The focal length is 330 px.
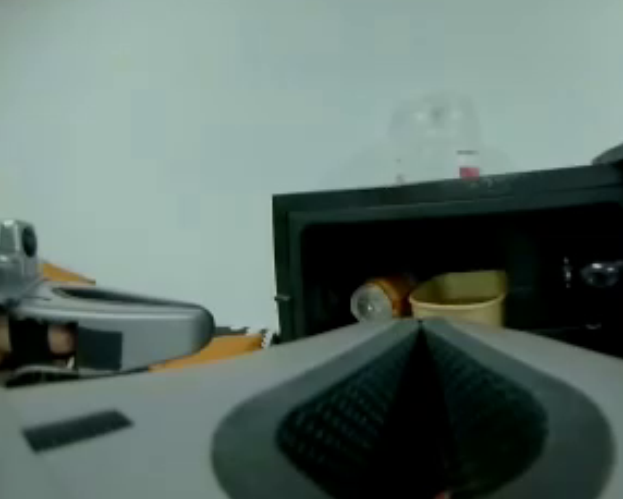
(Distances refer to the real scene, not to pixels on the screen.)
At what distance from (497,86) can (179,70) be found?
117.7cm

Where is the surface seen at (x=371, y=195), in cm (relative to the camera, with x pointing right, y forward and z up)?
(5.4, 30.1, 5.0)

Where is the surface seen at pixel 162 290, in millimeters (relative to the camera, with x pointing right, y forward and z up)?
(-524, 1209, -157)

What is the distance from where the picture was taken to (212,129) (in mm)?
1118

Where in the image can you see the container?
[458, 299]

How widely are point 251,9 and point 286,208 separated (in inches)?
43.51

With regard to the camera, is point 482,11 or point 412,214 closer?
point 412,214

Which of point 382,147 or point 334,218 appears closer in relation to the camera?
point 334,218

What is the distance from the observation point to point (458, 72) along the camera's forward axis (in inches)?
36.33

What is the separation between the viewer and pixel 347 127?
40.16 inches

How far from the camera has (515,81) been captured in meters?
0.88

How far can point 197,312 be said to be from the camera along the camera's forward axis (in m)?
0.20

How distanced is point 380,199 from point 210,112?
1015mm

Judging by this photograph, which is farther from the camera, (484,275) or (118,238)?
(118,238)

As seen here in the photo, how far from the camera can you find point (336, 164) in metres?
1.04

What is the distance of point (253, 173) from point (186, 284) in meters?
0.45

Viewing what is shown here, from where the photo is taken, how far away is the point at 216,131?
1.11 meters

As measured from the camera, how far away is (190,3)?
1.10 metres
